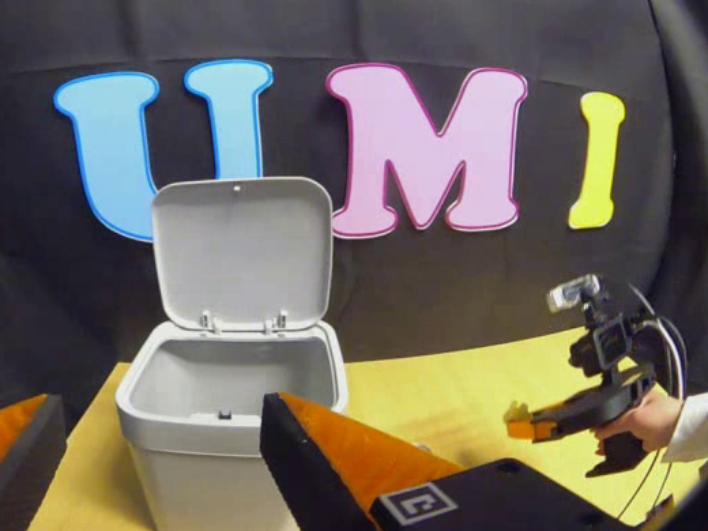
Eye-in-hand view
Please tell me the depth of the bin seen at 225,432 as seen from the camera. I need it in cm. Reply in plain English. 33.7 centimeters or so.
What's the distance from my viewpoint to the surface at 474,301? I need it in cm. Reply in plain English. The surface at 474,301 sits about 88.6 centimeters away.
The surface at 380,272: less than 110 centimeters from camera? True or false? True
